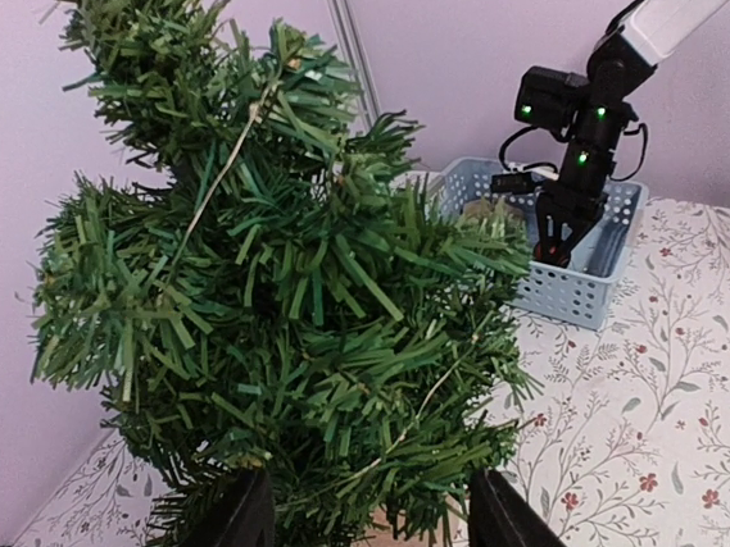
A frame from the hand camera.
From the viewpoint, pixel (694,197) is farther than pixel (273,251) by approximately 488 millimetres.
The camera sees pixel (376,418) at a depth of 114 millimetres.
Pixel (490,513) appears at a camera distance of 79 millimetres.
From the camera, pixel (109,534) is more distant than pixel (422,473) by 243 millimetres.
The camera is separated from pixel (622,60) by 345 millimetres.
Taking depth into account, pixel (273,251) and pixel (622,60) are 417 millimetres apart.
